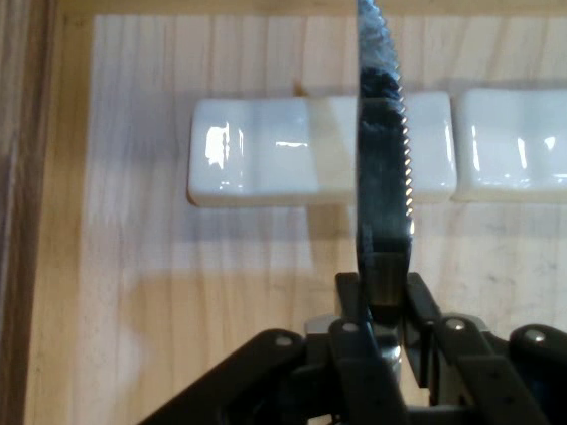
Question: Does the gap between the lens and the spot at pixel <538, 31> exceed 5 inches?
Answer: yes

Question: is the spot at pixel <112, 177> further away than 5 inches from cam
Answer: yes

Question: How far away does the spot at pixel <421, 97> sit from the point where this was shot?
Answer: The camera depth at the spot at pixel <421, 97> is 9.7 inches.

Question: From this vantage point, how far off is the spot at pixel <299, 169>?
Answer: The image puts the spot at pixel <299, 169> at a depth of 9.4 inches.

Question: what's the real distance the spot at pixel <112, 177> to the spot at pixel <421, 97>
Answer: distance from the spot at pixel <112, 177> to the spot at pixel <421, 97> is roughly 5.3 inches

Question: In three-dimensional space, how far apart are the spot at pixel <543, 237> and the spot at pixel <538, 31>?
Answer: As the crow flies, the spot at pixel <543, 237> to the spot at pixel <538, 31> is 3.5 inches.

